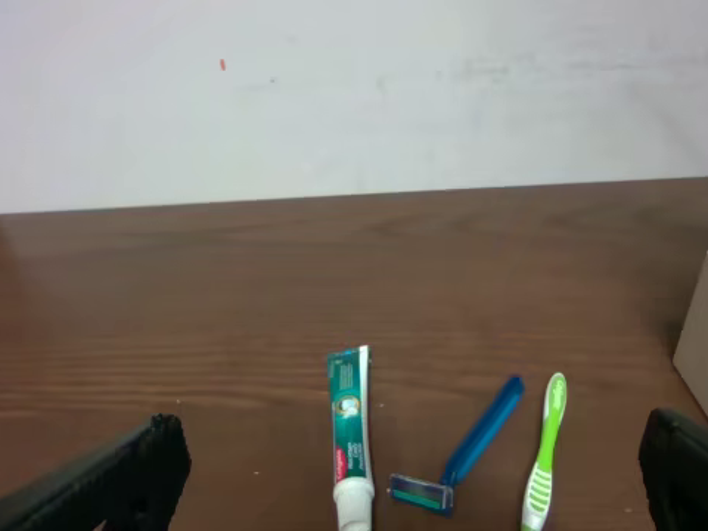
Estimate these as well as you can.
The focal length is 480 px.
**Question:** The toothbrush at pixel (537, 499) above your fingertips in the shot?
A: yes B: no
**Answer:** B

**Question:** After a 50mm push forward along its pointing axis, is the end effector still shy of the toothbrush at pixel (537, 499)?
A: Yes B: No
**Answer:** A

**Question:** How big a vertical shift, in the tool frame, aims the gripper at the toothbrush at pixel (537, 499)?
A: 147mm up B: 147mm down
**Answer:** B

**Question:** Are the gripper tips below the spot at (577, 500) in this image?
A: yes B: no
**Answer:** B

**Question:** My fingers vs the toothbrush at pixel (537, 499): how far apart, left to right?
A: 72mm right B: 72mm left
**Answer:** A

